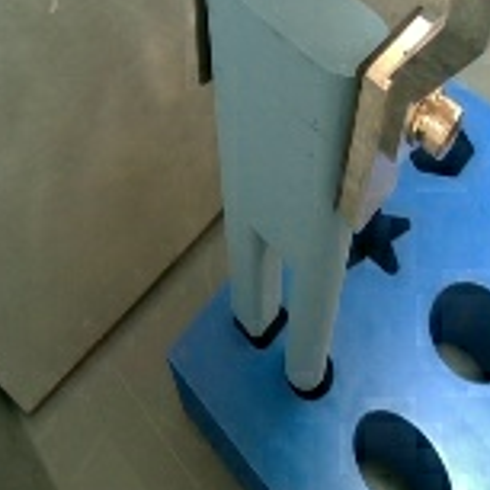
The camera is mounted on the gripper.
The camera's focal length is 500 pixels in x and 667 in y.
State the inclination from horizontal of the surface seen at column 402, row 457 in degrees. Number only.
88
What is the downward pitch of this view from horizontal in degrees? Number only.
53
